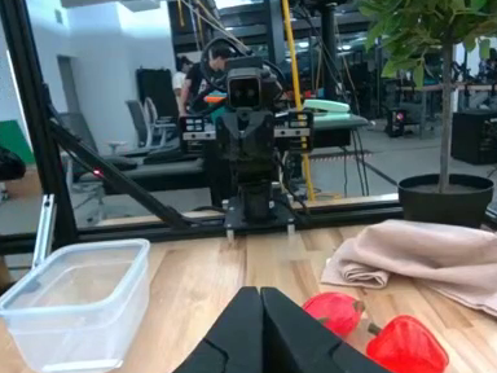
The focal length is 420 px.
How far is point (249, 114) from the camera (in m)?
0.558
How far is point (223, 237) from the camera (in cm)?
75.6
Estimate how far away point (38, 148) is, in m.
0.714
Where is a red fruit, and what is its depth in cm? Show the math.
Position in the image: (333, 307)
Edges: (318, 295), (356, 324)
Span in pixels = sqrt((356 - 318)^2 + (324 - 295)^2) = 48 px
True span ≈ 4.5 cm
Distance = focal length * true span / span in pixels = 420 * 4.5 / 48 = 39.4 cm
